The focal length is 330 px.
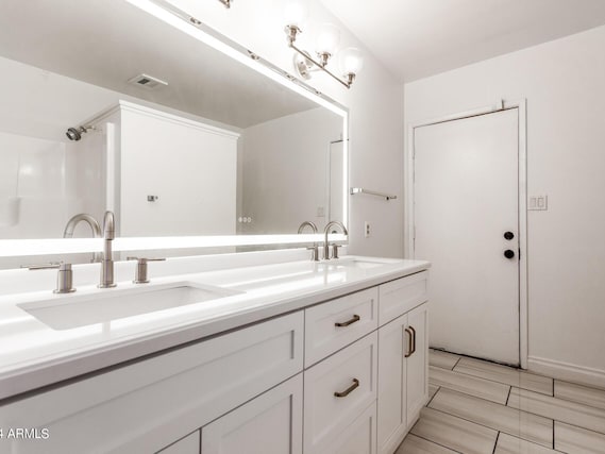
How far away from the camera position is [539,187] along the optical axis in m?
2.22

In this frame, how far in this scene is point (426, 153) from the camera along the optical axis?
2.73m

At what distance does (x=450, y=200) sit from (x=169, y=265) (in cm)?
222

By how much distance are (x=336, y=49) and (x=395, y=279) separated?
47.7 inches

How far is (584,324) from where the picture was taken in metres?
2.06

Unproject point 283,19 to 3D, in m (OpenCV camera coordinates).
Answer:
(-0.09, -1.02, 1.61)

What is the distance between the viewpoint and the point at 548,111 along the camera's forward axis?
7.17 feet

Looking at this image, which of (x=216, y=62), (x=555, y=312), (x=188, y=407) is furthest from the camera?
(x=555, y=312)

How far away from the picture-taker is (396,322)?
4.49 ft

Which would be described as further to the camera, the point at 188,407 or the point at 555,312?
the point at 555,312

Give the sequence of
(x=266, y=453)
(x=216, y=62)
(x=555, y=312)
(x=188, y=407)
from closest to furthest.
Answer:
(x=188, y=407) < (x=266, y=453) < (x=216, y=62) < (x=555, y=312)

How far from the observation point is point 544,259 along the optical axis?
7.21 ft

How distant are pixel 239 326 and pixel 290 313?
0.16m

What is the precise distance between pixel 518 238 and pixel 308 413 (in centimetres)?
213

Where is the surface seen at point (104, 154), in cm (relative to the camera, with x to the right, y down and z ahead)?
(-63, -23, 107)

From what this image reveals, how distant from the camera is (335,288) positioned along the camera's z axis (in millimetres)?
968

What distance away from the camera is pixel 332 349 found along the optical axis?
38.7 inches

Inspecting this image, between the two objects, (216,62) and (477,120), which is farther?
(477,120)

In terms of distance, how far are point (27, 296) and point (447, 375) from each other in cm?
232

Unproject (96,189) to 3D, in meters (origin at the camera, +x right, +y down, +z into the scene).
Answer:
(-0.64, -0.12, 1.04)

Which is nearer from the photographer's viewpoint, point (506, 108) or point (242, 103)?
point (242, 103)

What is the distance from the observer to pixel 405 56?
2423 mm

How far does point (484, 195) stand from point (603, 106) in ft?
2.80
